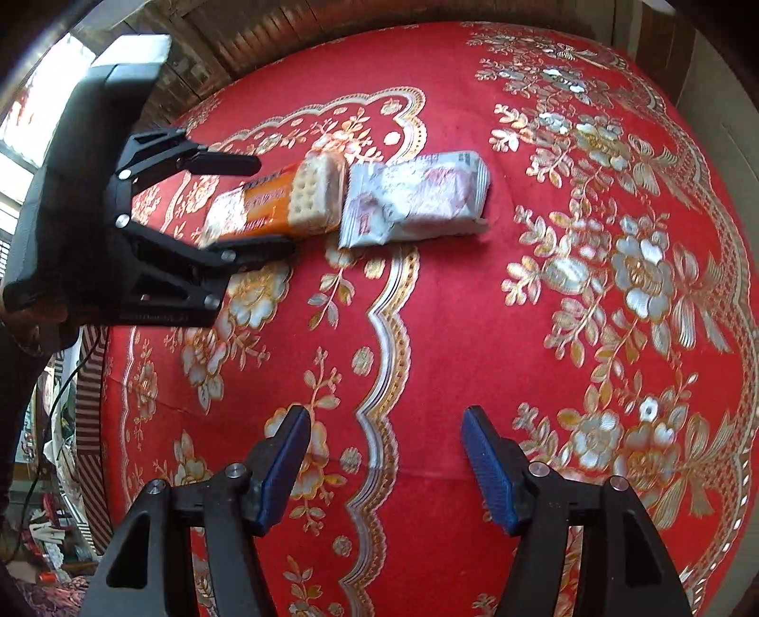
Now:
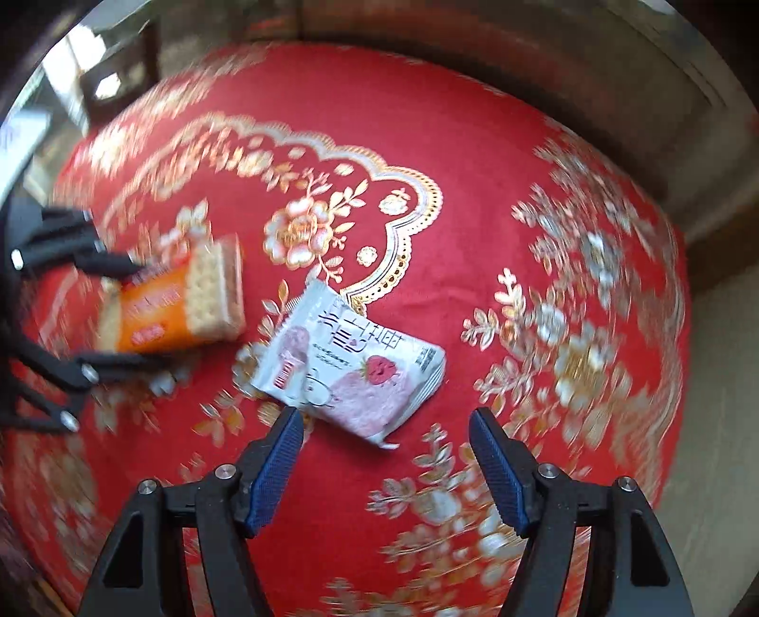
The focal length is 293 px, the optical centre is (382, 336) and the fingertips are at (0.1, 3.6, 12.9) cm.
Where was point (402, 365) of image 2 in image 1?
[450, 165]
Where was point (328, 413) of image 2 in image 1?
[416, 218]
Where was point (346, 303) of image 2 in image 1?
[393, 164]
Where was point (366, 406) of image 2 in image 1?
[441, 198]
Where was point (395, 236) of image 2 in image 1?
[404, 120]
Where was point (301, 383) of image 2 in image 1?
[382, 218]
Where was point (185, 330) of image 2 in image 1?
[285, 222]
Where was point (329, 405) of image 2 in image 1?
[412, 212]
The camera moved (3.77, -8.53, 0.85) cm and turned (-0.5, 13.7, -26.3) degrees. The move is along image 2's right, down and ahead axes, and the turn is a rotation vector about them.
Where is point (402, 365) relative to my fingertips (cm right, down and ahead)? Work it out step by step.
Same point in image 1: (450, 165)
Lens distortion: too large to triangulate
Estimated depth ≈ 13.6 cm
Right of the camera = (x - centre x) * depth / focal length = (402 - 382) * 13.6 / 293 = 0.9 cm
Down from the camera = (y - centre y) * depth / focal length = (365 - 336) * 13.6 / 293 = 1.3 cm
From the fingertips = (right, down, depth) - fingertips = (0.9, 1.3, 13.6) - (0.1, 3.6, 12.9) = (0.8, -2.3, 0.7) cm
Between the fingers? no
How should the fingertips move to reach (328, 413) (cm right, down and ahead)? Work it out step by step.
Same point in image 1: (416, 218)
Lens distortion: small
Corrected for the turn = (416, 218) rotated by (0.5, -13.7, 26.3) degrees = (397, 229)
Parallax in y = 229 - 413 = -184 px
Pixels from centre = 229 - 336 = -107 px
Depth = (focal length * move down - pixels from centre * move ahead) / parallax = (293 * (-8.53) - (-107) * 0.85) / (-184) = (-2499.29 - (-90.95)) / (-184) = -2408.34 / (-184) = 13.1 cm
Right of the camera = (x - centre x) * depth / focal length = (328 - 382) * 13.1 / 293 = -2.4 cm
Down from the camera = (y - centre y) * depth / focal length = (413 - 336) * 13.1 / 293 = 3.4 cm
From the fingertips = (right, down, depth) - fingertips = (-2.4, 3.4, 13.1) - (0.1, 3.6, 12.9) = (-2.5, -0.2, 0.2) cm
Between the fingers? maybe
